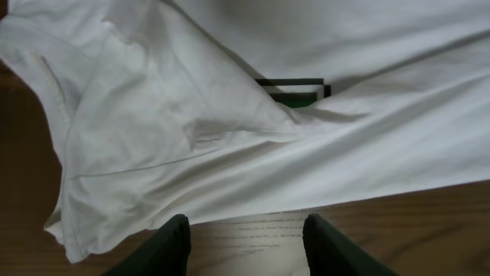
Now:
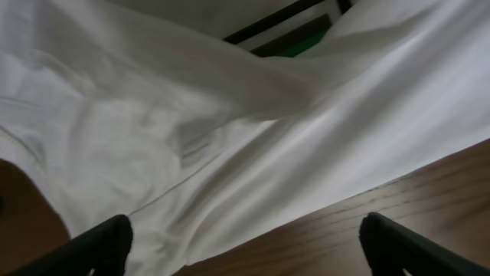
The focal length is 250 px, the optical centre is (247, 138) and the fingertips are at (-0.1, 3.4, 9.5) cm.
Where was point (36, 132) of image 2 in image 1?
[81, 80]
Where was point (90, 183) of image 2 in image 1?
[105, 135]
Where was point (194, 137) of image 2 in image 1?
[209, 131]
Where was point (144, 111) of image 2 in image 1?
[177, 100]
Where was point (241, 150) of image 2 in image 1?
[236, 152]
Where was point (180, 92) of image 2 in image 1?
[211, 99]
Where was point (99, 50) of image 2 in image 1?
[172, 50]
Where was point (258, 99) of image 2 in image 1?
[263, 123]
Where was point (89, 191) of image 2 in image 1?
[101, 141]
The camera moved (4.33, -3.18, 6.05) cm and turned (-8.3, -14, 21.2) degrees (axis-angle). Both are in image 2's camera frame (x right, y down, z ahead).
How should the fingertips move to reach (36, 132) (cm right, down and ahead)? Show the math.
In image 1: (81, 80)
Lens distortion: small
Corrected for the turn = (81, 80) rotated by (8.3, 14, -21.2) degrees = (140, 99)
Disparity in x = 140 - 36 = 104 px
Pixels from centre = 140 - 247 = -107 px
Depth = (focal length · move right - pixels from centre · move ahead) / disparity = (250 · 4.33 - (-107) · 6.05) / 104 = (1082.5 - (-647.35)) / 104 = 1729.85 / 104 = 16.6 cm
Right of the camera ≈ -14.3 cm
Down from the camera ≈ -0.4 cm
Offset = (right, down, depth) - fingertips = (-14.3, -0.4, 16.6) - (-0.1, 3.4, 9.5) = (-14.2, -3.8, 7.1) cm
Is that point where the fingertips would close? no
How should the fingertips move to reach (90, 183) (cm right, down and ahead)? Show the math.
In image 1: (105, 135)
Lens distortion: small
Corrected for the turn = (105, 135) rotated by (8.3, 14, -21.2) degrees = (177, 137)
Disparity in x = 177 - 90 = 87 px
Pixels from centre = 177 - 247 = -70 px
Depth = (focal length · move right - pixels from centre · move ahead) / disparity = (250 · 4.33 - (-70) · 6.05) / 87 = (1082.5 - (-423.5)) / 87 = 1506 / 87 = 17.3 cm
Right of the camera = (x - centre x) · depth / focal length = (90 - 247) · 17.3 / 250 = -10.9 cm
Down from the camera = (y - centre y) · depth / focal length = (183 - 138) · 17.3 / 250 = 3.1 cm
Offset = (right, down, depth) - fingertips = (-10.9, 3.1, 17.3) - (-0.1, 3.4, 9.5) = (-10.8, -0.3, 7.8) cm
Is that point where the fingertips would close? no
